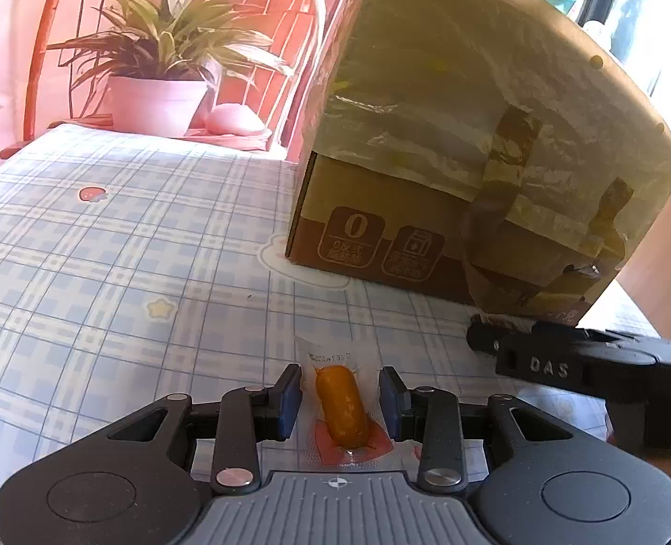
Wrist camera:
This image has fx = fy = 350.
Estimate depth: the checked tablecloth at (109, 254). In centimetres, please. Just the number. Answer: 19.1
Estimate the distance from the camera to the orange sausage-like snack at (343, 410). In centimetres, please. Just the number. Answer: 13.6
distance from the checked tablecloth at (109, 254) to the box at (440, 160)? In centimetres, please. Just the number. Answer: 20.9
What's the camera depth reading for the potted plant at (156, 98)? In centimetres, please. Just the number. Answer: 38.2
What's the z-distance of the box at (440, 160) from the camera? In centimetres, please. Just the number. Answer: 18.6
